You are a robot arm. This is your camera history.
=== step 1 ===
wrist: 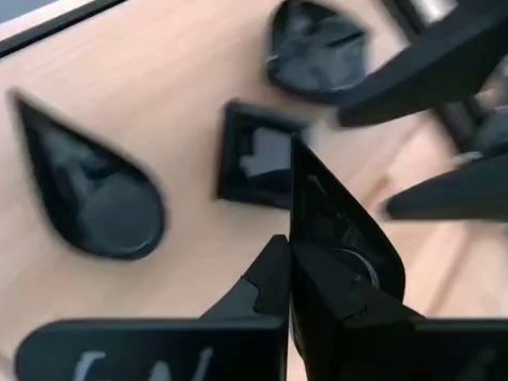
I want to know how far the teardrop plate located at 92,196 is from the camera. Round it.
around 18 centimeters

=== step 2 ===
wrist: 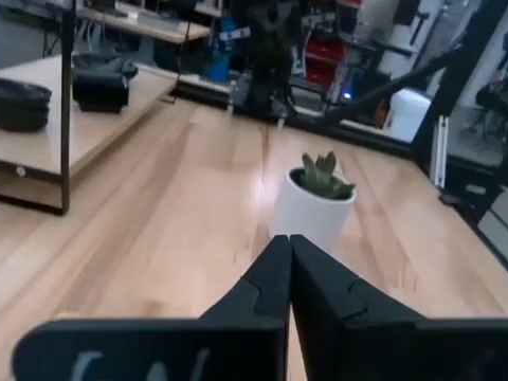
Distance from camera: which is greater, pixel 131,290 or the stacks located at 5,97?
the stacks located at 5,97

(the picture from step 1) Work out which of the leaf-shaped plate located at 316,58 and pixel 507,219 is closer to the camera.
pixel 507,219

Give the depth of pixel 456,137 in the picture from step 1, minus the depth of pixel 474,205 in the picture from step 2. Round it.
-36 centimeters

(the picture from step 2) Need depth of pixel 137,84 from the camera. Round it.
around 56 centimeters

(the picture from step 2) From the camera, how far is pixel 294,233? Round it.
around 35 centimeters

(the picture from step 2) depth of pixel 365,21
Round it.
around 385 centimeters

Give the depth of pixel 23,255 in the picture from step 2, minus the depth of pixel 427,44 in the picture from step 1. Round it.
16 centimeters

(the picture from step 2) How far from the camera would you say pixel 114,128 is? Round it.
around 40 centimeters

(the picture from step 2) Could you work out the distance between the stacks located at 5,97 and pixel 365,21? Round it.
around 425 centimeters

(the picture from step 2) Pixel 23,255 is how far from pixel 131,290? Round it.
around 9 centimeters

